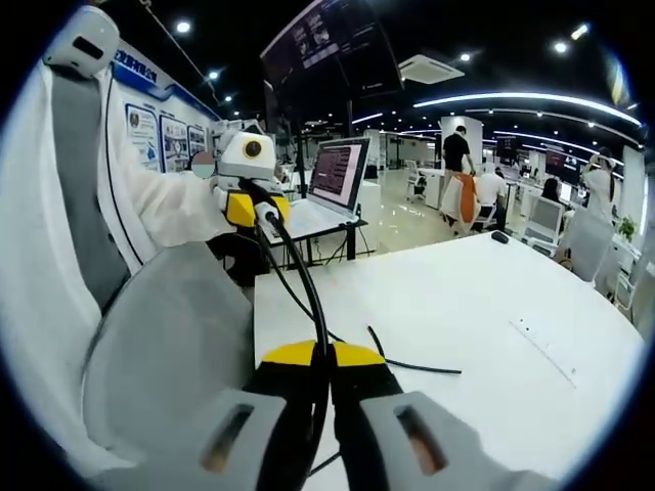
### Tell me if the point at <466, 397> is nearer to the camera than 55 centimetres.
yep

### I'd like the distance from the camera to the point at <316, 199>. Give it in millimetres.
Estimated at 798 millimetres.

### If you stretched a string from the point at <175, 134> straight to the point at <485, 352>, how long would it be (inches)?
The distance is about 131.7 inches.

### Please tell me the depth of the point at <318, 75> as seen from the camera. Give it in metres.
The camera is 0.498 metres from the point at <318, 75>.

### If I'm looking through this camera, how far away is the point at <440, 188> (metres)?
I'd say 3.495 metres.

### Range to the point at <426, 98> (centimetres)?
Its depth is about 387.4 centimetres.

